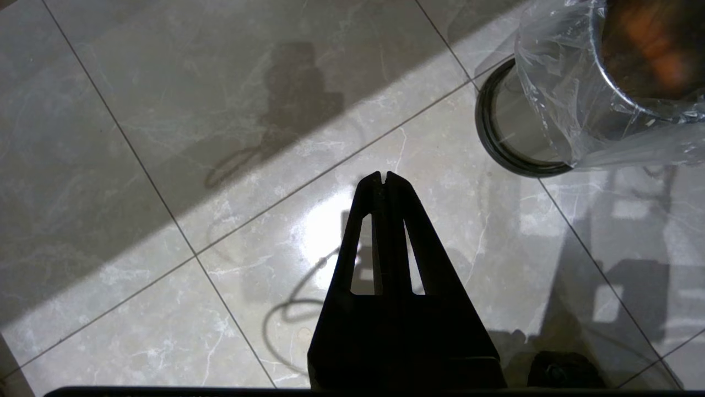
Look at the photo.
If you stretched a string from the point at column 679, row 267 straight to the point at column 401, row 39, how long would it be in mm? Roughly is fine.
roughly 675 mm
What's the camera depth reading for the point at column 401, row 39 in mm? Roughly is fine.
roughly 702 mm
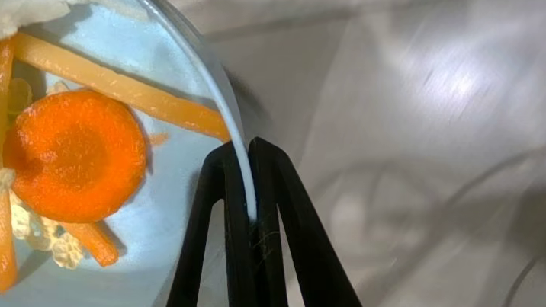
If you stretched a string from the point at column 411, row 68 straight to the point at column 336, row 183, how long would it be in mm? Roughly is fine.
roughly 139 mm
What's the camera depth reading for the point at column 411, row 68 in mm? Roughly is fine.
roughly 534 mm
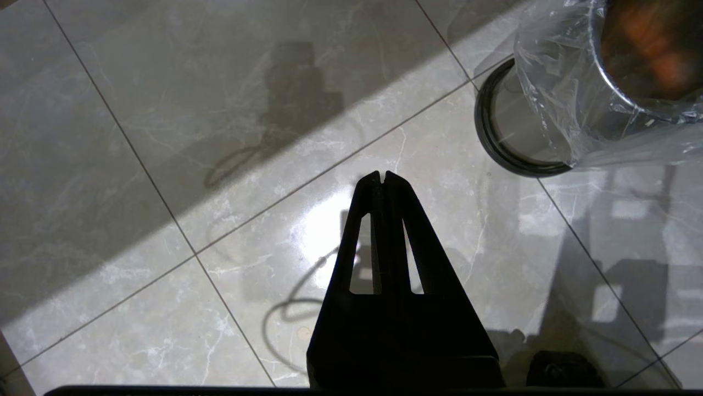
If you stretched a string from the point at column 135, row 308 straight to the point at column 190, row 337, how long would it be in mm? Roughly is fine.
roughly 121 mm
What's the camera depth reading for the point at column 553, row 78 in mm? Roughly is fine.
roughly 421 mm
